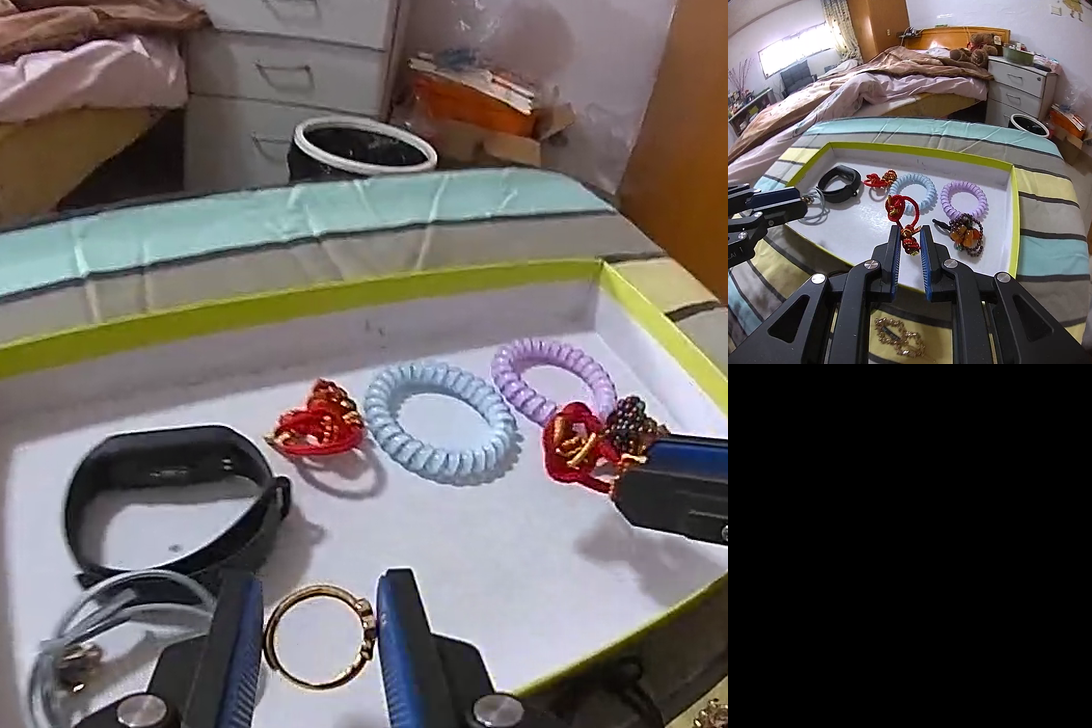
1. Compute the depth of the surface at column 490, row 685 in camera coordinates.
8.5 centimeters
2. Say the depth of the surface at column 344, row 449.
20.3 centimeters
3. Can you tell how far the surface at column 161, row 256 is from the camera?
28.9 centimeters
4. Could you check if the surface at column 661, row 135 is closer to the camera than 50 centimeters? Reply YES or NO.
NO
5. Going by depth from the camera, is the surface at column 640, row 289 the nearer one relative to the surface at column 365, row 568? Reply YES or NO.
NO
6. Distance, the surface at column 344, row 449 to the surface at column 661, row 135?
141.1 centimeters
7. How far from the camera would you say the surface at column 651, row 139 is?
136.7 centimeters
